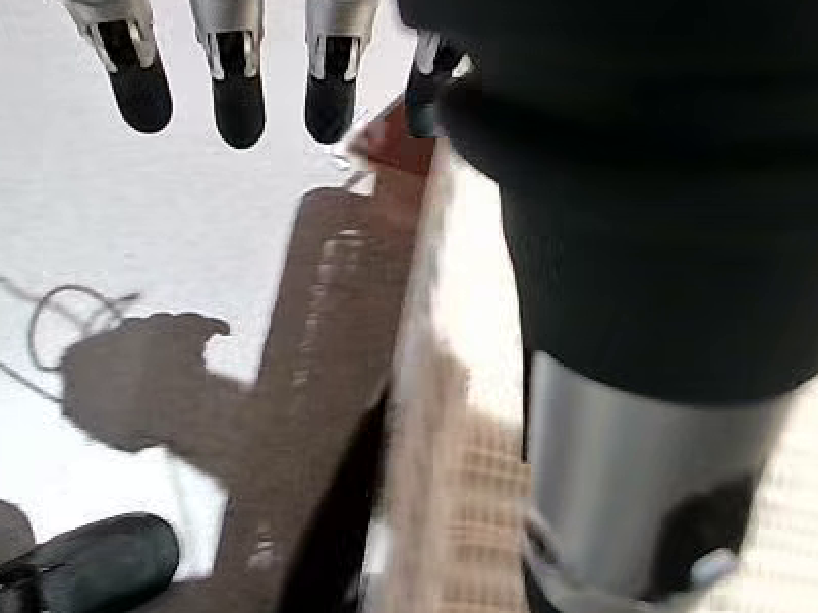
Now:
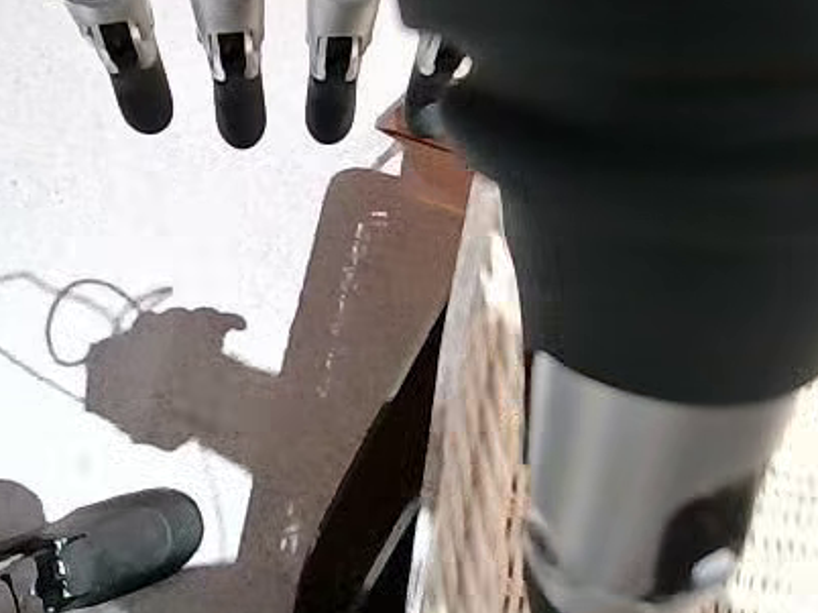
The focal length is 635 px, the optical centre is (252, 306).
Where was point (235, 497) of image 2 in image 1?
[212, 514]
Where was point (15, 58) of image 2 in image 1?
out of view
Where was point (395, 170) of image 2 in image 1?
[366, 189]
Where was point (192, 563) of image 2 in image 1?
[172, 585]
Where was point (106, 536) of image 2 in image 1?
[86, 564]
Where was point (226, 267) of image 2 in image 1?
[201, 290]
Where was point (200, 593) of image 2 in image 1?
out of view
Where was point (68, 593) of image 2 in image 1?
out of view
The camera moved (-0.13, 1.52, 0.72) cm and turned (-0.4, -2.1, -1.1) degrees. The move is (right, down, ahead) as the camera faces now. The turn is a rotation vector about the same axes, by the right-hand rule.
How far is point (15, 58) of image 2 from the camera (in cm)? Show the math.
In image 1: out of view, so can't triangulate
Depth by eye: about 53.7 cm
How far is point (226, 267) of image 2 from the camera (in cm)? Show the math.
In image 1: (201, 290)
Lens distortion: small
Without the rotation = (201, 290) rotated by (0.4, 2.1, 1.1) degrees = (225, 285)
Parallax in y = 285 - 267 = 18 px
Pixels from centre = 285 - 306 = -21 px
Depth = (focal length * move down - pixels from centre * move ahead) / parallax = (635 * 1.52 - (-21) * 0.72) / 18 = (965.2 - (-15.12)) / 18 = 980.32 / 18 = 54.5 cm
